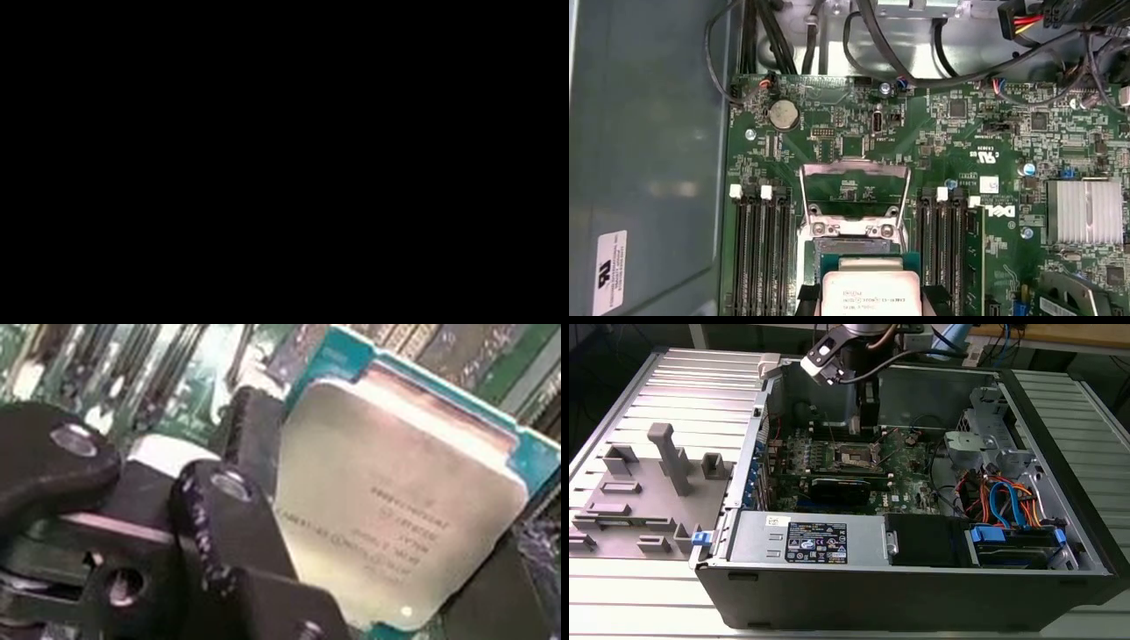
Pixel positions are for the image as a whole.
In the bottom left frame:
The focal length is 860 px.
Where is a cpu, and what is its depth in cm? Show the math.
Pixel: (395, 476)
Opposite edges: (279, 431), (489, 552)
Span in the image = sqrt((489 - 279)^2 + (552 - 431)^2) = 242 px
Physical span: about 4.3 cm
Distance from the camera = focal length * physical span / span in the image = 860 * 4.3 / 242 = 15.3 cm
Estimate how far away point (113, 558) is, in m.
0.10
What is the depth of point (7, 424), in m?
0.10
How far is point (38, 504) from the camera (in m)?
0.09
